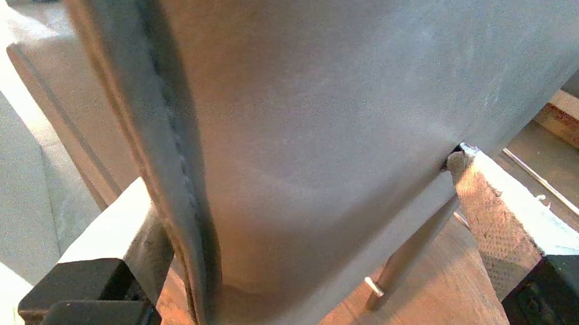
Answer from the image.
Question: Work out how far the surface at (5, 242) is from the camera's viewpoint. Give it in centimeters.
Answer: ~51.6 cm

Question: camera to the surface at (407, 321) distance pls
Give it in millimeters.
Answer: ~757 mm

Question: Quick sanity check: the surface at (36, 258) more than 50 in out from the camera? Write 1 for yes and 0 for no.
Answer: 0

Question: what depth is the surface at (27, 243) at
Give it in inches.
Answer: ~23.4 in

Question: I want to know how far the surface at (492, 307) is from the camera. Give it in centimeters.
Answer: ~80.2 cm

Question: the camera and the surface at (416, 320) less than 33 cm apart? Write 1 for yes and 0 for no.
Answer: 0

